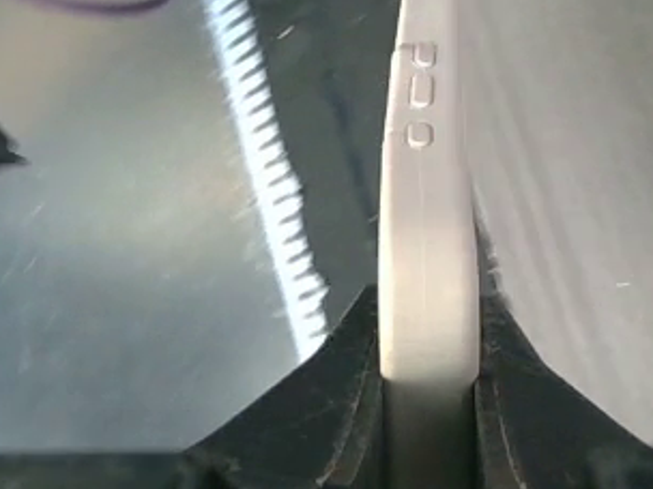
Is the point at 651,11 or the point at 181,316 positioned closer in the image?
the point at 651,11

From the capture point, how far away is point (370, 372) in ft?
0.331

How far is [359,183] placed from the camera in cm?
44.4

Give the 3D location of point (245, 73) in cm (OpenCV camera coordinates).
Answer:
(-4.5, -9.8, 49.0)

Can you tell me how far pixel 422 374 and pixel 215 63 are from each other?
0.434 m

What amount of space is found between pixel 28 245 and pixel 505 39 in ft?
1.239

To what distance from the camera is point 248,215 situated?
49.2 centimetres

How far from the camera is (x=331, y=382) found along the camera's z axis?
0.321ft

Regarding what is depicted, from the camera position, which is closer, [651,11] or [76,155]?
[651,11]

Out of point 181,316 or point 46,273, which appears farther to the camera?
point 46,273

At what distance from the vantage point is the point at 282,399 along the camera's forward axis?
94 millimetres

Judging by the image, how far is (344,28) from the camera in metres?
0.447

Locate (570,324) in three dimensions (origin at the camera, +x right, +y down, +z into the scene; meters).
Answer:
(0.112, 0.037, 0.376)

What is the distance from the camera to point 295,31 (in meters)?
0.467

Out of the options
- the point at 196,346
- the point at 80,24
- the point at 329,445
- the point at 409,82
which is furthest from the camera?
the point at 80,24

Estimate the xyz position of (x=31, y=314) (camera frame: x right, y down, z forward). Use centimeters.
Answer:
(-20.0, 4.7, 61.4)

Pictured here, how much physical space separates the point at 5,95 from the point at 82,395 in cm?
22.2

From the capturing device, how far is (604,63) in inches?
14.28

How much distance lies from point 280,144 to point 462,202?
376mm

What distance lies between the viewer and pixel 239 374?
0.498 meters

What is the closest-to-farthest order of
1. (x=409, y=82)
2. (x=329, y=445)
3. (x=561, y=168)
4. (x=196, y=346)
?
(x=329, y=445) → (x=409, y=82) → (x=561, y=168) → (x=196, y=346)

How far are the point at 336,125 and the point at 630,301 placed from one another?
182 millimetres

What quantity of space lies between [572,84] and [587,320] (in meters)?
0.108
